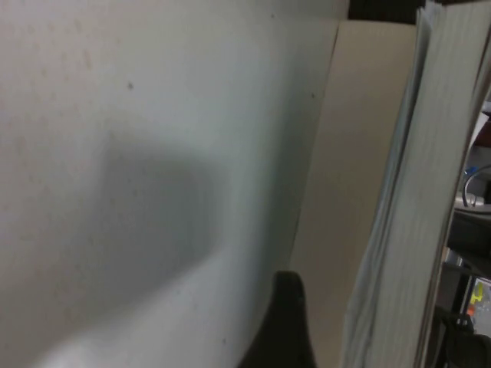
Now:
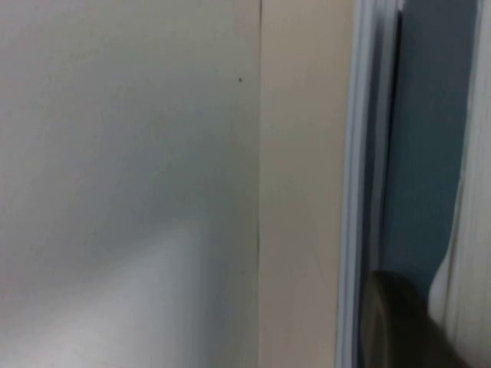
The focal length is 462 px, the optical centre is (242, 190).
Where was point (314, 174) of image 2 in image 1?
[353, 184]
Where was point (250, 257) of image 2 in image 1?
[286, 243]
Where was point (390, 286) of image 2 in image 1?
on the gripper
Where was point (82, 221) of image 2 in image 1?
[205, 175]
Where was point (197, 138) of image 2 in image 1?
[274, 136]
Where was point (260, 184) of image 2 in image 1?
[305, 186]
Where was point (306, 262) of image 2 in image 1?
[334, 254]
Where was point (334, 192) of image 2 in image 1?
[369, 199]
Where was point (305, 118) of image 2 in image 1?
[354, 139]
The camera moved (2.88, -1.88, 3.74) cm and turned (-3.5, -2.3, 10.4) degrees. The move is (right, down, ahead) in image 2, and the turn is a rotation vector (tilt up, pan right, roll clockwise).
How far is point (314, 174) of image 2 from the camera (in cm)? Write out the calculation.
In image 1: (353, 184)
Lens distortion: small
Corrected for the turn = (353, 184) rotated by (3.5, 2.3, -10.4) degrees = (368, 134)
Parallax in x = 368 - 314 = 54 px
Pixels from centre = 368 - 242 = 126 px
Depth = (focal length * move right - pixels from centre * move ahead) / parallax = (462 * 2.88 - 126 * 3.74) / 54 = (1330.56 - 471.24) / 54 = 859.32 / 54 = 15.9 cm
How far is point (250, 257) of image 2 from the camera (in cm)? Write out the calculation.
In image 1: (286, 243)
Lens distortion: small
Corrected for the turn = (286, 243) rotated by (3.5, 2.3, -10.4) degrees = (311, 204)
Parallax in x = 311 - 250 = 61 px
Pixels from centre = 311 - 242 = 69 px
Depth = (focal length * move right - pixels from centre * move ahead) / parallax = (462 * 2.88 - 69 * 3.74) / 61 = (1330.56 - 258.06) / 61 = 1072.5 / 61 = 17.6 cm
